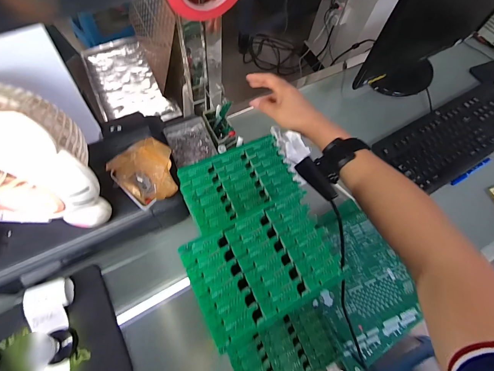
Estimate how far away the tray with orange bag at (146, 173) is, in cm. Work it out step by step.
Edges: (118, 185), (171, 149)
Real size ~ 10.7 cm
Size in pixels = sqrt((171 - 118)**2 + (185 - 149)**2) = 64 px
Focal length ~ 290 px
Distance from the camera = focal length * real size / size in pixels = 290 * 10.7 / 64 = 48.5 cm
